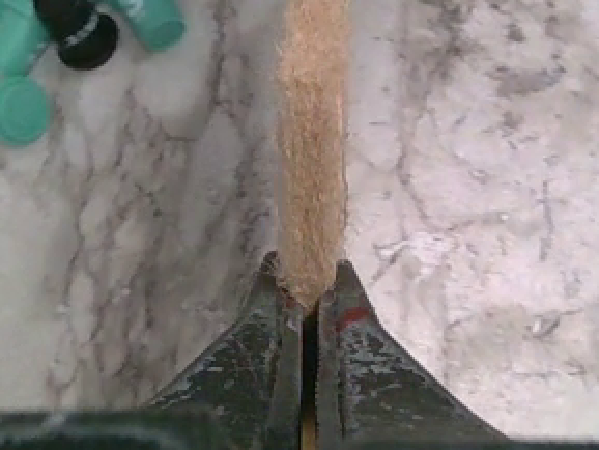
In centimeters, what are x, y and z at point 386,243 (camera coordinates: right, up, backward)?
(3.8, -0.8, -35.7)

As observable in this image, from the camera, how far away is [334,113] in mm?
109

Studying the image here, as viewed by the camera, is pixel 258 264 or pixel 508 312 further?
pixel 258 264

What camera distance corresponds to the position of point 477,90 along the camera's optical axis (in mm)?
371

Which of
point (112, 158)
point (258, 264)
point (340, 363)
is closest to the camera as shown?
point (340, 363)

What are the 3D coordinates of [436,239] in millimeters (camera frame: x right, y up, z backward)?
(59, -6, -351)

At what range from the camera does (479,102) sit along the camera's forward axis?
36.9 cm

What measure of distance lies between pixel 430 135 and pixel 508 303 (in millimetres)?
87

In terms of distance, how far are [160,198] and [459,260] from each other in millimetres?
150

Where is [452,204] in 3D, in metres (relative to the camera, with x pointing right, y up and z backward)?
(0.067, 0.009, -0.354)

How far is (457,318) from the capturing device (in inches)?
13.21

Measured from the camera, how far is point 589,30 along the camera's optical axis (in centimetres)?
36.5

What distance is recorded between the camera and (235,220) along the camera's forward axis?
1.261ft

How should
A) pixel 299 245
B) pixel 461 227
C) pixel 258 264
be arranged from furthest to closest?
pixel 258 264
pixel 461 227
pixel 299 245

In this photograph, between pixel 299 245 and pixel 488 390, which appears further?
pixel 488 390

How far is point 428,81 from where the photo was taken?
0.380m

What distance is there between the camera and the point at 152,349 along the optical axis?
373 millimetres

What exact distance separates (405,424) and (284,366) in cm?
2.2

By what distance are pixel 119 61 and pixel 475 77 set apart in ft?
0.639

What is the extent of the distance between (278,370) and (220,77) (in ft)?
1.114

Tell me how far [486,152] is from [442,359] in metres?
0.094

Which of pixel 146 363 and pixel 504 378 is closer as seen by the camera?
pixel 504 378

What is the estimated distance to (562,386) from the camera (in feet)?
1.028
